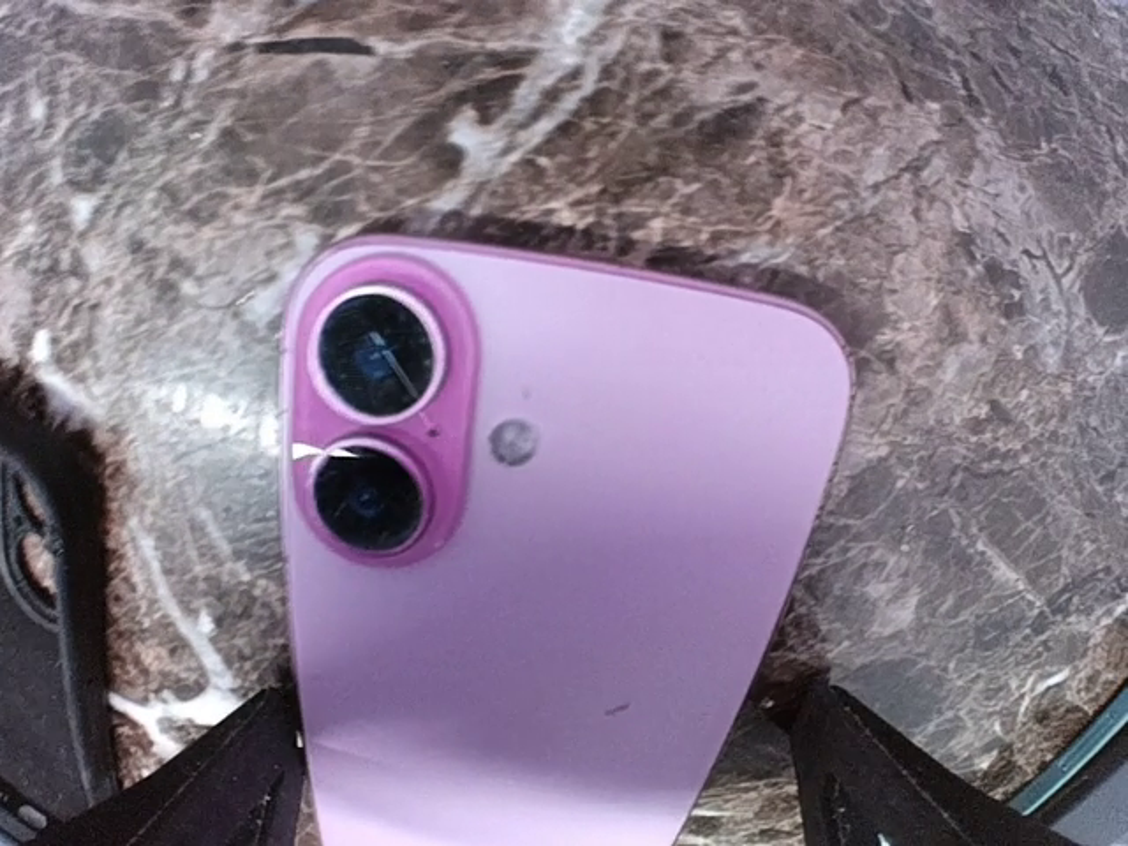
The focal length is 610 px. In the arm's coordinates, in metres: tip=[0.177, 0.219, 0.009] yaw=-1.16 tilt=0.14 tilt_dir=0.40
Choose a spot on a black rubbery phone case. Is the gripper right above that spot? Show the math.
Black rubbery phone case: pixel (53, 677)
Where the gripper would land: (549, 731)
Error right in the picture ≈ -0.108 m
Error up in the picture ≈ -0.002 m
Picture right, in the arm's axes = (cos(yaw), sin(yaw)) = (cos(-1.16), sin(-1.16)) = (0.399, -0.917)
Picture up, in the arm's axes = (-sin(yaw), cos(yaw)) = (0.917, 0.399)
Move = error right · picture right + error up · picture up = -0.108 · (0.399, -0.917) + (-0.002) · (0.917, 0.399) = (-0.045, 0.098) m
Target = tip + move = (0.177, 0.219) + (-0.045, 0.098) = (0.132, 0.317) m
Distance to move = √((-0.045)² + 0.098²) = 0.108 m
Lined up (within 0.02 m)? 0.108 ≥ 0.02, so no
